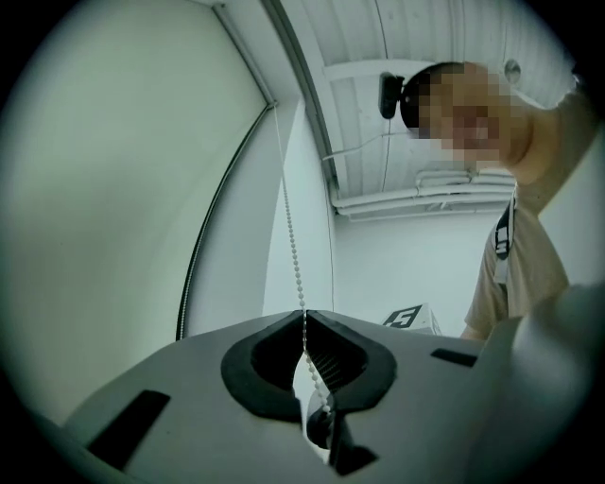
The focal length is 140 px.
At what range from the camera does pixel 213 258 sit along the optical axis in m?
0.294

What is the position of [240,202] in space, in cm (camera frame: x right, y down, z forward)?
(-16.3, -9.9, 34.3)

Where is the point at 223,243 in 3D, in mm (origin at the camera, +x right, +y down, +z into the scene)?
(-184, 4, 302)

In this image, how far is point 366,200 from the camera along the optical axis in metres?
1.493

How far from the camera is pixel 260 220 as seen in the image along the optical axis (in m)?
0.289

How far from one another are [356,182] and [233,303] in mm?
1990

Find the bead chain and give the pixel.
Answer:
(294, 252)

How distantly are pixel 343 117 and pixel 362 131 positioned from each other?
0.242 metres

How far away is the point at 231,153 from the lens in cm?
44.1

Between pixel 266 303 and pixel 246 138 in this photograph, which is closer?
pixel 266 303

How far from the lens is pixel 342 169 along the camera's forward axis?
1.381 metres

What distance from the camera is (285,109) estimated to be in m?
0.607

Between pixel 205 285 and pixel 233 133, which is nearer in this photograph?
pixel 205 285

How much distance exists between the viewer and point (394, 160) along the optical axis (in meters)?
1.379

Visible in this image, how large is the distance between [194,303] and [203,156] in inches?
15.63

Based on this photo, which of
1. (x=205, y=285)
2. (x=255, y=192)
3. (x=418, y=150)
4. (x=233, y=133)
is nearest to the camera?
(x=205, y=285)

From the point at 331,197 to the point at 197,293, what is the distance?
1616 millimetres

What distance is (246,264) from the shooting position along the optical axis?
0.841ft
